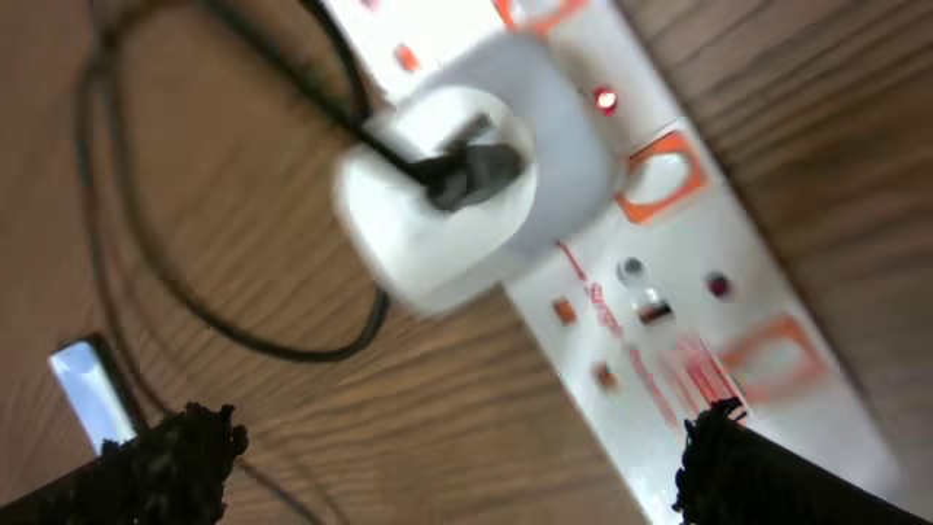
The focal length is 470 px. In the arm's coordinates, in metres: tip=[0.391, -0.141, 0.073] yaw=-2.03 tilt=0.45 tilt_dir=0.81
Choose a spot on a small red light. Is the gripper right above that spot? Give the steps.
Small red light: pixel (604, 95)
Where the gripper would land: (538, 328)
Offset right in the image ≈ 0.013 m
Offset up in the image ≈ 0.066 m
Image right, in the arm's axes = (cos(yaw), sin(yaw)) = (cos(-2.03), sin(-2.03)) = (-0.443, -0.896)
Image up, in the arm's axes = (-sin(yaw), cos(yaw)) = (0.896, -0.443)
Move = offset right × image right + offset up × image up = 0.013 × (-0.443, -0.896) + 0.066 × (0.896, -0.443) = (0.053, -0.041) m
Target = tip + move = (0.391, -0.141) + (0.053, -0.041) = (0.444, -0.182) m
Length of the move = √(0.053² + (-0.041)²) = 0.067 m
Lined up (within 0.02 m)? 0.067 ≥ 0.02, so no
